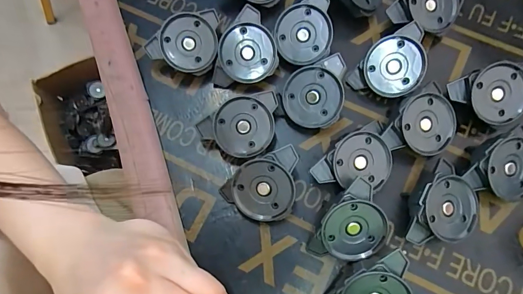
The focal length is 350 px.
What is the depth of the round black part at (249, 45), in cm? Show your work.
Opposite edges: (247, 4), (247, 85)
True size ≈ 6.1 cm
Size in the image = 85 - 4 = 81 px
Distance from the camera = focal length · true size / size in the image = 350 · 6.1 / 81 = 26.4 cm
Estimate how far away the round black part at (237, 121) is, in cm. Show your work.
Opposite edges: (195, 126), (274, 126)
True size ≈ 5.7 cm
Size in the image = 274 - 195 = 79 px
Distance from the camera = focal length · true size / size in the image = 350 · 5.7 / 79 = 25.3 cm
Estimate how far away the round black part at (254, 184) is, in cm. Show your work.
Opposite edges: (220, 189), (295, 189)
True size ≈ 5.2 cm
Size in the image = 295 - 220 = 75 px
Distance from the camera = focal length · true size / size in the image = 350 · 5.2 / 75 = 24.3 cm
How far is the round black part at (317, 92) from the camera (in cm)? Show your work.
Opposite edges: (325, 58), (325, 128)
True size ≈ 5.1 cm
Size in the image = 128 - 58 = 70 px
Distance from the camera = focal length · true size / size in the image = 350 · 5.1 / 70 = 25.5 cm
